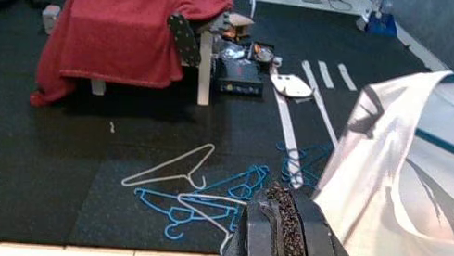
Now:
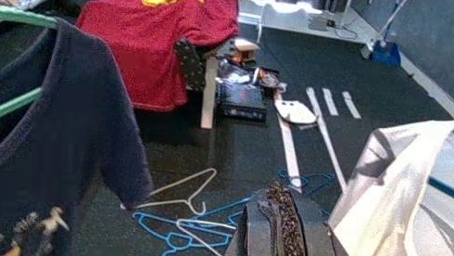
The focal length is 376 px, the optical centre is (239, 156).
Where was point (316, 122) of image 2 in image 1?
[312, 96]
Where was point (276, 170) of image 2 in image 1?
[274, 143]
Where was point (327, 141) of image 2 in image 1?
[324, 114]
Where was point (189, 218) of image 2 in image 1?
[190, 192]
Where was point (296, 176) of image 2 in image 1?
[294, 149]
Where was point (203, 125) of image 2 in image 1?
[200, 101]
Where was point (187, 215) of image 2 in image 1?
[188, 190]
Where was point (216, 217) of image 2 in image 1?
[216, 191]
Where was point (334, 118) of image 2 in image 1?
[330, 90]
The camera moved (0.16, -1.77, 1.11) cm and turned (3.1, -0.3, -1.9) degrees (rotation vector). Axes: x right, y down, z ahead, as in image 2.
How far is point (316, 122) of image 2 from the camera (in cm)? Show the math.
Same point in image 1: (312, 96)
Lens distortion: small
Without the rotation = (312, 96) rotated by (-3.1, 0.3, 1.9) degrees = (315, 119)
Disparity in y = 119 − 122 = -3 px, too small to triangulate
Depth by eye ≈ 167.1 cm
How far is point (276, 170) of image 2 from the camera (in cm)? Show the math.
Same point in image 1: (274, 143)
Lens distortion: small
Without the rotation = (274, 143) rotated by (-3.1, 0.3, 1.9) degrees = (276, 165)
Disparity in y = 165 − 170 = -5 px, too small to triangulate
Depth by eye ≈ 135.9 cm
